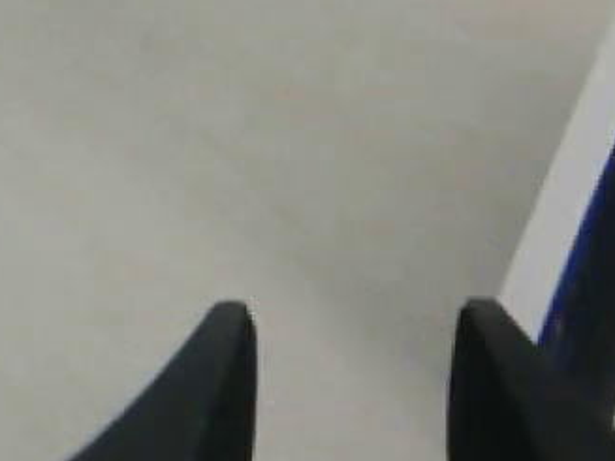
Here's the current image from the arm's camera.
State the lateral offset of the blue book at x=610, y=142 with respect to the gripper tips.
6.1 centimetres to the right.
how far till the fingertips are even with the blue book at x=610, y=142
About 10.3 centimetres along the axis.
